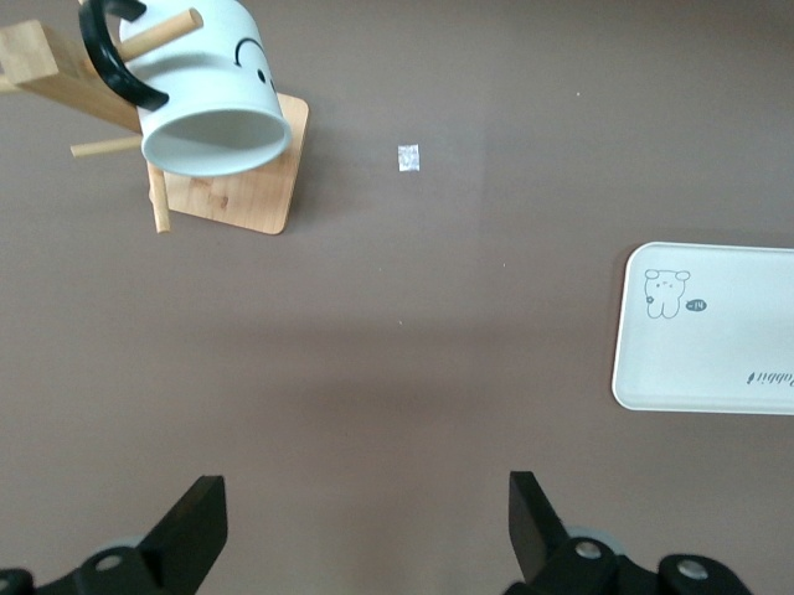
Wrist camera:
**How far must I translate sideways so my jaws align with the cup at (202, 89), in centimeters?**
The side offset from the fingertips to the cup at (202, 89) works out to 10.6 cm to the left.

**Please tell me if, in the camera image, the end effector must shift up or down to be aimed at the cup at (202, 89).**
For the jaws to point directly at the cup at (202, 89), the camera frame direction is up.

